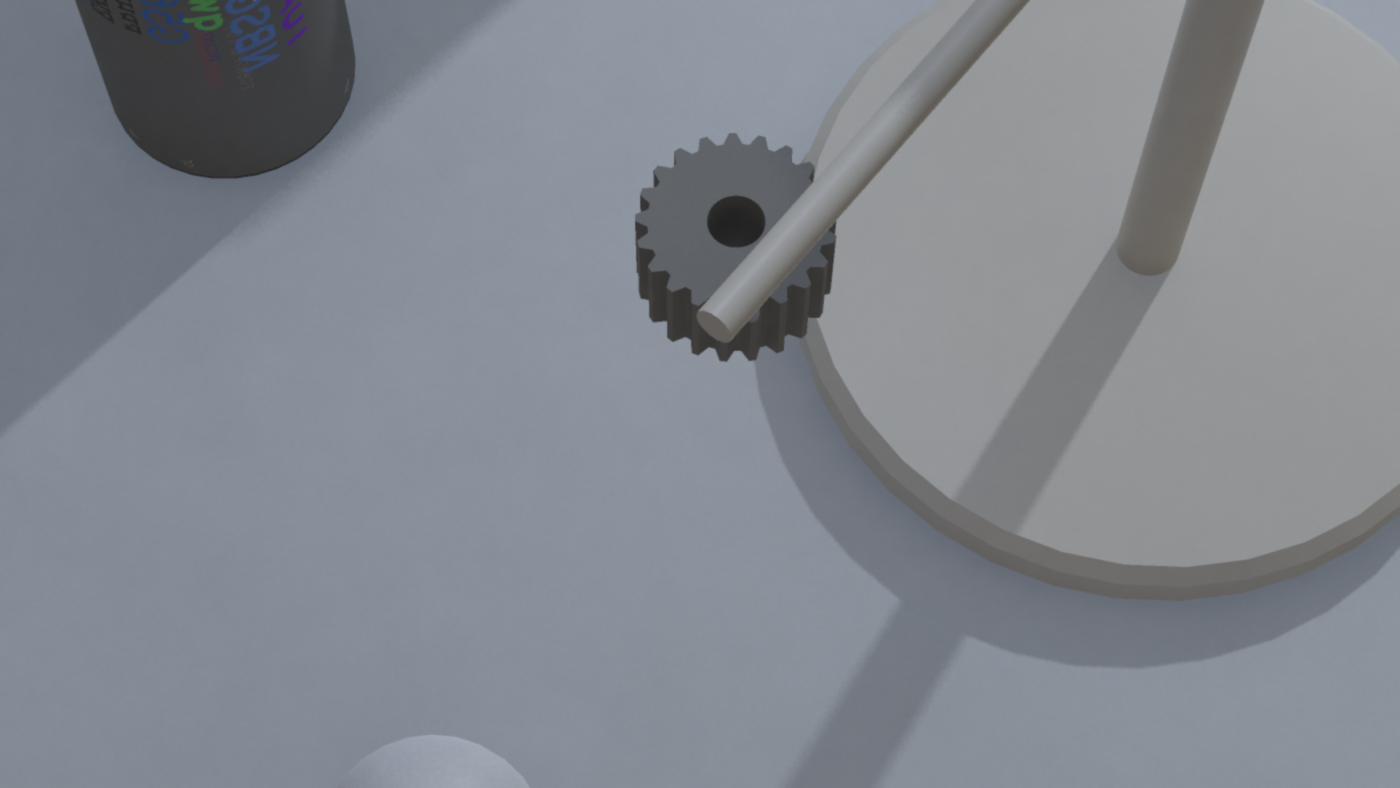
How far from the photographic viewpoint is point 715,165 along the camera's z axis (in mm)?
381

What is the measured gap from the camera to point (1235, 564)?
0.57m

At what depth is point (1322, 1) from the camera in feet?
2.11

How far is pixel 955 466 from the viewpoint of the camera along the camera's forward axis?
0.58 metres

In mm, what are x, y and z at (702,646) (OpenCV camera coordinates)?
(1, 50, 581)

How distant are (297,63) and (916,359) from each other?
13.9 centimetres

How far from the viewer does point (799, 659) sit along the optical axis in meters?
0.58

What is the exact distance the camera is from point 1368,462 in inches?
22.96

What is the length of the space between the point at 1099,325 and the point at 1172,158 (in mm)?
51

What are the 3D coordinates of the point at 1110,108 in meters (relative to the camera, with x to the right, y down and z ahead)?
(0.086, -0.060, 0.616)

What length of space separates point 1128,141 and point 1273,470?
78 mm

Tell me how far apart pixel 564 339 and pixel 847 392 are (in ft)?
0.20

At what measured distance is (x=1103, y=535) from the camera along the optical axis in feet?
1.89

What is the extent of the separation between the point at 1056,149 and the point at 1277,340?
0.06m

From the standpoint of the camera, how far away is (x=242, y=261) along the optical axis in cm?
61.6

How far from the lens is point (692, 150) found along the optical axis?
2.060ft

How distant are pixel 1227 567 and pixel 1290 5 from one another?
0.13m

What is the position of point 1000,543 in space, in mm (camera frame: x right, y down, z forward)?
(59, 29, 578)
